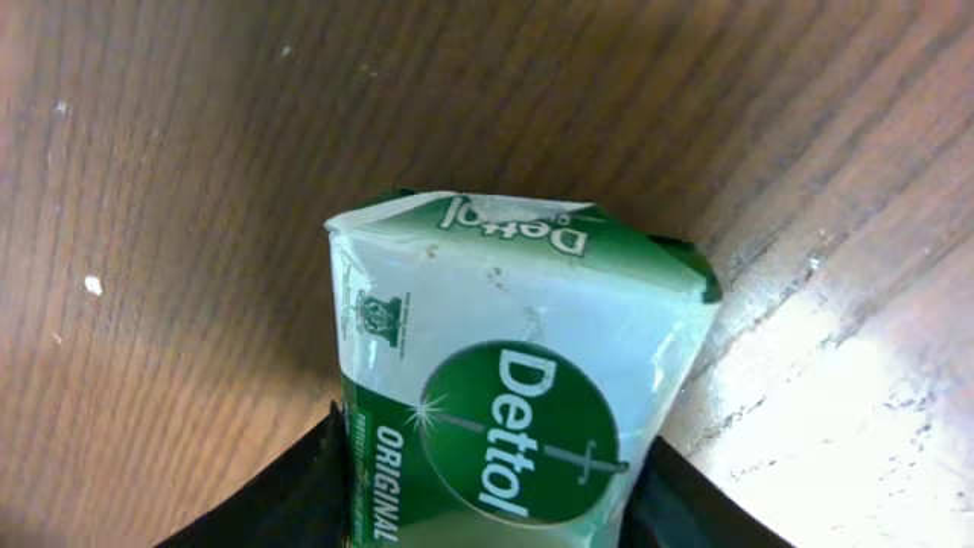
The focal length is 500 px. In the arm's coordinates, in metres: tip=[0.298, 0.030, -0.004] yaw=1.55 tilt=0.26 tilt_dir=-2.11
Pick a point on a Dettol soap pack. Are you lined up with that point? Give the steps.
Dettol soap pack: at (502, 411)
Where the gripper would land: (481, 453)
Offset right in the picture ≈ 0.008 m
Offset up in the picture ≈ 0.022 m
Picture right, in the arm's axes = (cos(yaw), sin(yaw)) = (cos(1.55), sin(1.55)) = (0.021, 1.000)
Picture up, in the arm's axes = (-sin(yaw), cos(yaw)) = (-1.000, 0.021)
Move = offset right × picture right + offset up × picture up = 0.008 × (0.021, 1.000) + 0.022 × (-1.000, 0.021) = (-0.022, 0.008) m
Goal = tip + move = (0.298, 0.030) + (-0.022, 0.008) = (0.276, 0.038) m
Length of the move = √((-0.022)² + 0.008²) = 0.023 m
Lined up (within 0.02 m)? 0.023 ≥ 0.02, so no
